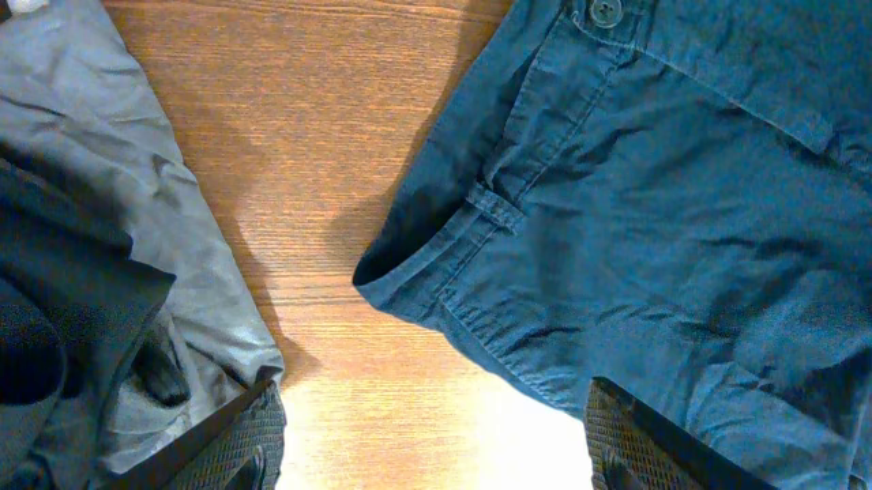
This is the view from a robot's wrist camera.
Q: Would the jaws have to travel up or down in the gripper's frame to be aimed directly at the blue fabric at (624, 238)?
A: down
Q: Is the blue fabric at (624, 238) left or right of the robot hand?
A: right
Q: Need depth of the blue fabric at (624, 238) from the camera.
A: around 0.260 m
